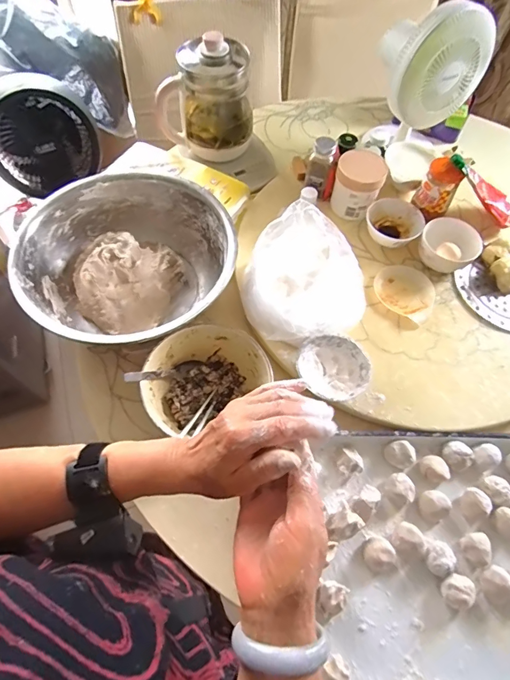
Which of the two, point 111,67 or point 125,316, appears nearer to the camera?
point 125,316

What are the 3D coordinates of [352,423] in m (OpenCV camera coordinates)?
(0.164, 0.141, 0.687)

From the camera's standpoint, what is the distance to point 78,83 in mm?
1160

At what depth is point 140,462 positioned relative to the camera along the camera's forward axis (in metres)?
0.366

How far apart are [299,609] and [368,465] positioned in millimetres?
416

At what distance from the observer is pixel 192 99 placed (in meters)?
0.930

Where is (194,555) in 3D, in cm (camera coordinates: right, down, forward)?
(-9.0, 31.8, 60.2)

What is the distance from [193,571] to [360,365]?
1.323 feet

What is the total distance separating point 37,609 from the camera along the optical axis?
9.25 inches

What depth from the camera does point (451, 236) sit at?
794 millimetres

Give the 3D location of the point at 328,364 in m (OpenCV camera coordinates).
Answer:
(0.126, 0.042, 0.701)

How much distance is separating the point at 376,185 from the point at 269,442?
0.653m

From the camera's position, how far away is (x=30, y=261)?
723 mm

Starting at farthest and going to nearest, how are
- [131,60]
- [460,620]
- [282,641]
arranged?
[131,60], [460,620], [282,641]

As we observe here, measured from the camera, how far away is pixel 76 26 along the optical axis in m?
1.183

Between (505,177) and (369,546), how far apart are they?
0.948 metres

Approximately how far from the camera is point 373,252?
0.834 meters

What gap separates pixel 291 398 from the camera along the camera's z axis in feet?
1.188

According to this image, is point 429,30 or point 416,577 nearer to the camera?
point 416,577

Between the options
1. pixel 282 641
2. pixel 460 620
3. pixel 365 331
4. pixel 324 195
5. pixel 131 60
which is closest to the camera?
pixel 282 641

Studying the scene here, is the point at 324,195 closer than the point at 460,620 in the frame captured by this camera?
No

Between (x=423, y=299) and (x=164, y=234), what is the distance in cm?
54.2

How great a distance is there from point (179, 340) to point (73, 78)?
3.116ft
